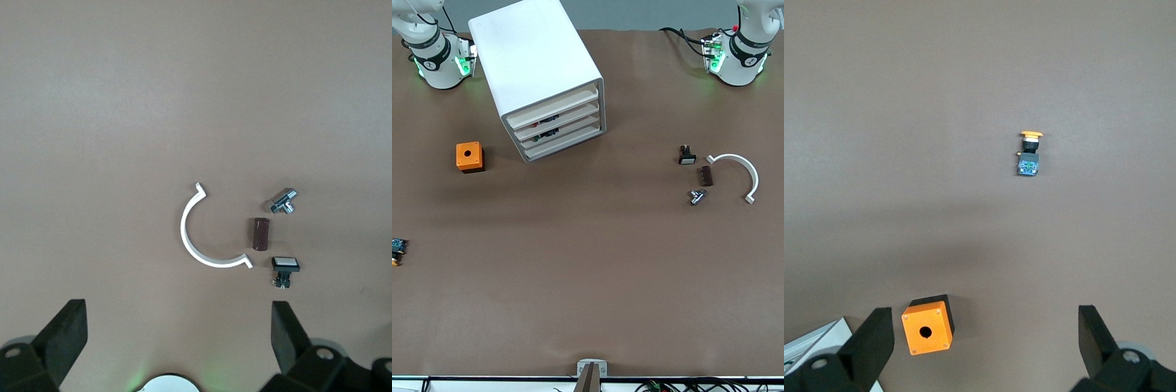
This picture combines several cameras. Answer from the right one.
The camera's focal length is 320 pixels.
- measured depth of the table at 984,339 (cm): 62.7
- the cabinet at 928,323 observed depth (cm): 56.5
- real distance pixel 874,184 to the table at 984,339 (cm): 36.9
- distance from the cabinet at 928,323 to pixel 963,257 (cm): 13.2
